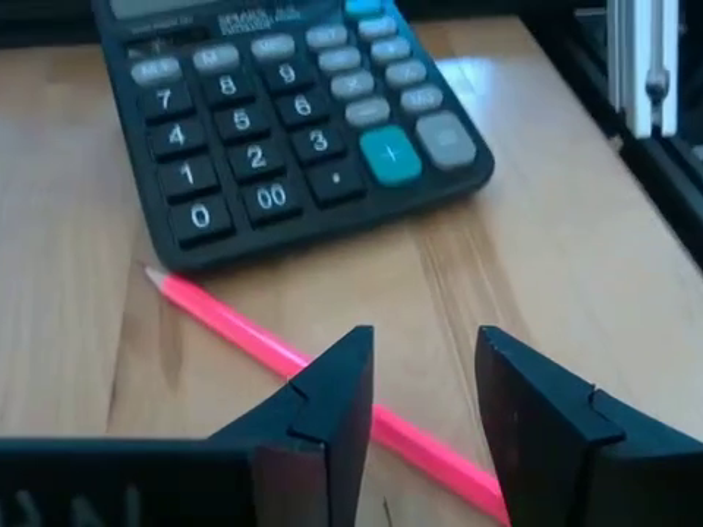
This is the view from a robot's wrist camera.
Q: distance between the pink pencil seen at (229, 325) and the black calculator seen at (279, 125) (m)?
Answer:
About 0.073 metres
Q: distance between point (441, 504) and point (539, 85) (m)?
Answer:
About 0.185 metres
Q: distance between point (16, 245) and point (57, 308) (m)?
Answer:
About 0.033 metres
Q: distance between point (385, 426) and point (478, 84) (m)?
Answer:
About 0.163 metres
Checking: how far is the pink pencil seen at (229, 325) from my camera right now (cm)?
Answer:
About 14.1 centimetres
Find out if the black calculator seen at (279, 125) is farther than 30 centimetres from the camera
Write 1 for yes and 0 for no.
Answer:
0
